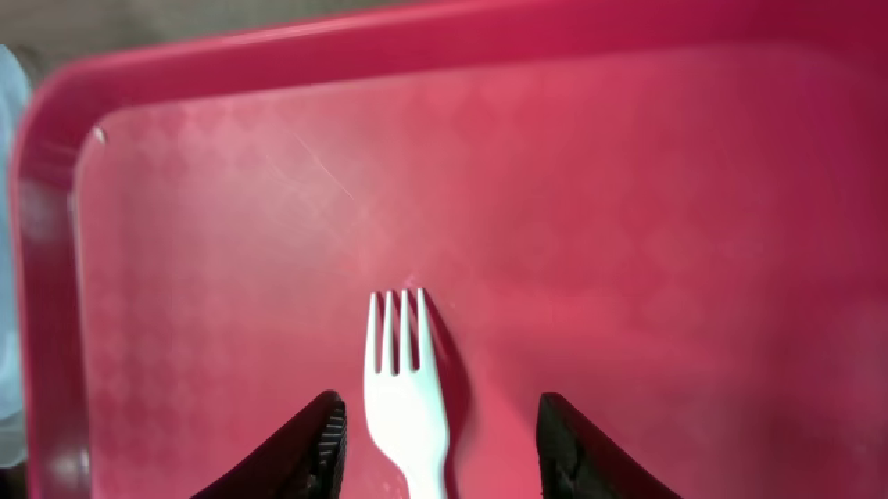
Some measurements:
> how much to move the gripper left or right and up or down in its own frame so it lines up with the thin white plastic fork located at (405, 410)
1.0 cm left and 2.8 cm down
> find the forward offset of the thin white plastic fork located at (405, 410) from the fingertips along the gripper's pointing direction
2.9 cm
